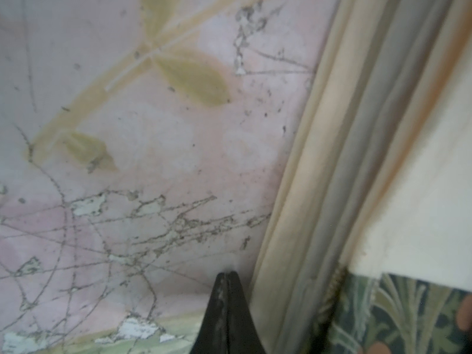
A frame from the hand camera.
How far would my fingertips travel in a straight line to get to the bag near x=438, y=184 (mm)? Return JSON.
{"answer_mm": 91}
